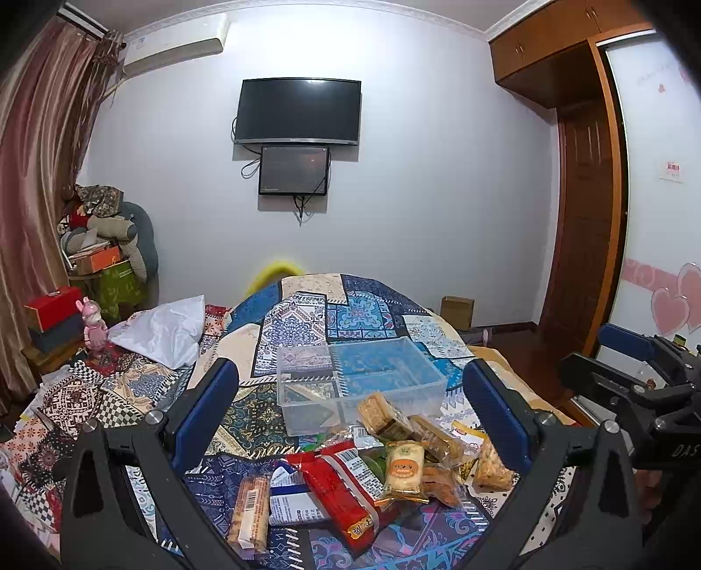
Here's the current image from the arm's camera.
Prompt: Need depth of the red packet at (345, 490) from the camera. Give it in inches. Round it. Tell me briefly.
Response: Looks like 8 in.

Prompt: what's the real distance the red packet at (345, 490) to the spot at (476, 88)
Give it in inches. Round it. Tell me briefly.
Response: roughly 87 in

Prompt: How much larger is the depth of the spot at (307, 175) than that of the spot at (471, 425) (inches)? Round it. Tell me briefly.
Response: Approximately 41 in.

Prompt: At what distance from the camera does the yellow cake packet at (403, 467) appear (inches)? Round it. Answer in a sentence.
Response: Its depth is about 9 in.

